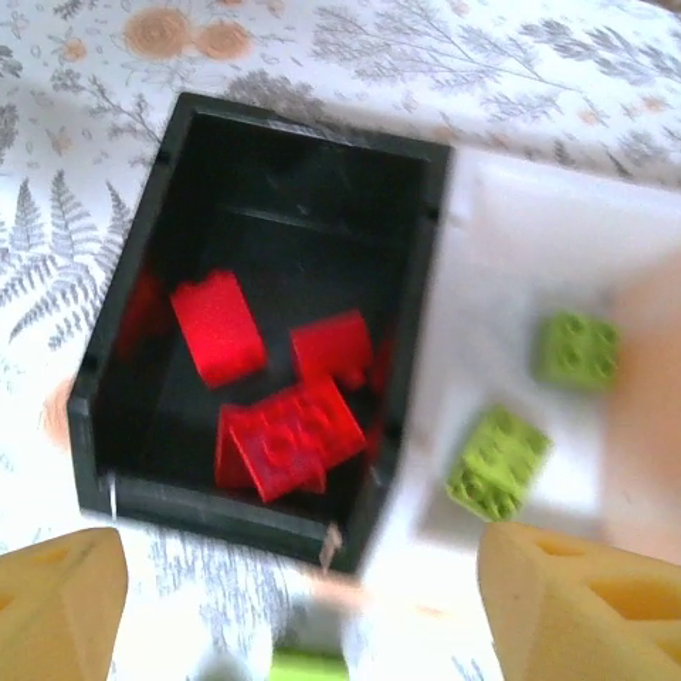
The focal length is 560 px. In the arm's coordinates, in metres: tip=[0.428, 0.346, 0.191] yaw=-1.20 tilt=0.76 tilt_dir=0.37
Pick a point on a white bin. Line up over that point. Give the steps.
White bin: at (576, 213)
Spot straight below the gripper: (298, 537)
Offset right in the picture ≈ 0.121 m
Offset up in the picture ≈ 0.129 m
Picture right, in the arm's axes = (cos(yaw), sin(yaw)) = (cos(-1.20), sin(-1.20)) = (0.362, -0.932)
Picture up, in the arm's axes = (-sin(yaw), cos(yaw)) = (0.932, 0.362)
Move = offset right × picture right + offset up × picture up = 0.121 × (0.362, -0.932) + 0.129 × (0.932, 0.362) = (0.164, -0.066) m
New position = tip + move = (0.428, 0.346) + (0.164, -0.066) = (0.592, 0.280) m
Distance to move = √(0.164² + (-0.066)²) = 0.177 m
Lined up already (within 0.02 m)? 0.177 ≥ 0.02, so no
